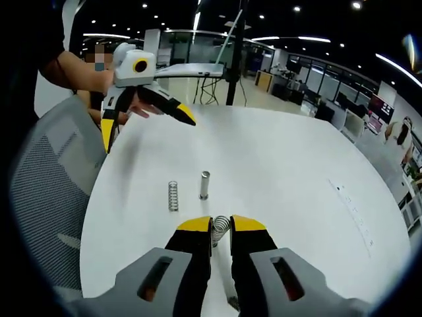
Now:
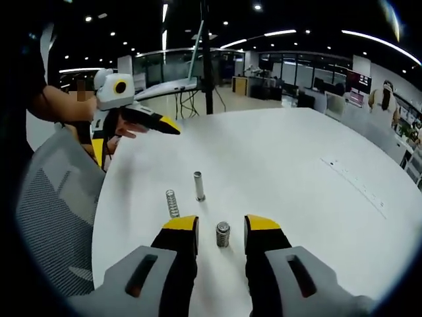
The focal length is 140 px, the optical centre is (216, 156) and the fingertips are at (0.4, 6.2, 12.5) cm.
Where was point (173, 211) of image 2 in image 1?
[173, 204]
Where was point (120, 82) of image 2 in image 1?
[141, 61]
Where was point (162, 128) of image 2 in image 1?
[178, 116]
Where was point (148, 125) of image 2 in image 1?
[163, 110]
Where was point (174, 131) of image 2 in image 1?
[190, 122]
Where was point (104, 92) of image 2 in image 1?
[122, 69]
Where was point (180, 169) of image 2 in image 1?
[188, 159]
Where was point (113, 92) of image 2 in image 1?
[132, 69]
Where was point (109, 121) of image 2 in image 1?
[123, 99]
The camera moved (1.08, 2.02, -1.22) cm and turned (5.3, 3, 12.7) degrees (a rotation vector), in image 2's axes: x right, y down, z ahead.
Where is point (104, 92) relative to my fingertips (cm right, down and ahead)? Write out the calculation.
Same point in image 1: (122, 69)
Lens distortion: too large to triangulate
Depth by eye ≈ 16.5 cm
Right of the camera ≈ -19.5 cm
Down from the camera ≈ -11.0 cm
From the fingertips = (right, down, depth) - fingertips = (-19.5, -11.0, 16.5) - (0.4, 6.2, 12.5) = (-19.9, -17.2, 4.0) cm
Is that point where the fingertips would close? no
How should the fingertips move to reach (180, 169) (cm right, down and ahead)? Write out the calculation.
Same point in image 1: (188, 159)
Lens distortion: small
With the camera's turn undone = (188, 159) rotated by (-5.3, -3, -12.7) degrees = (183, 179)
Disparity in y = 179 - 169 = 10 px
Pixels from centre = 179 - 156 = 23 px
Depth = (focal length · move down - pixels from centre · move ahead) / disparity = (140 · 2.02 - 23 · (-1.22)) / 10 = (282.8 - (-28.06)) / 10 = 310.86 / 10 = 31.1 cm
Right of the camera ≈ -8.1 cm
Down from the camera ≈ 3.0 cm
From the fingertips = (right, down, depth) - fingertips = (-8.1, 3.0, 31.1) - (0.4, 6.2, 12.5) = (-8.5, -3.2, 18.6) cm
Is that point where the fingertips would close? no
